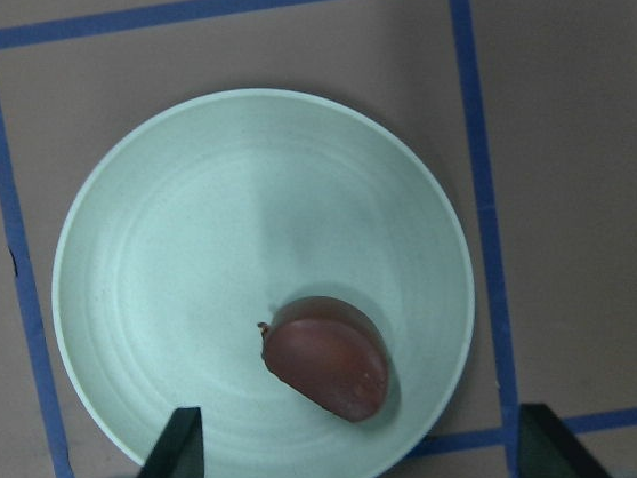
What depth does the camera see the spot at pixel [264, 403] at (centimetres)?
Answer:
28.0 centimeters.
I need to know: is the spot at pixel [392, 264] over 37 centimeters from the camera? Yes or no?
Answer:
No.
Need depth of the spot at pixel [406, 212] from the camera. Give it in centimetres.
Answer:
26.2 centimeters.
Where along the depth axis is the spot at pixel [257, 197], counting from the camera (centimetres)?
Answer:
26.7 centimeters.
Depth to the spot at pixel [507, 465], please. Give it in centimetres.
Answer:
28.7 centimeters.
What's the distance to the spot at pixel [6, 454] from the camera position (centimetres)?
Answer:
28.5 centimeters.
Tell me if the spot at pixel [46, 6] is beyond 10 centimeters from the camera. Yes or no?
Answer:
Yes.
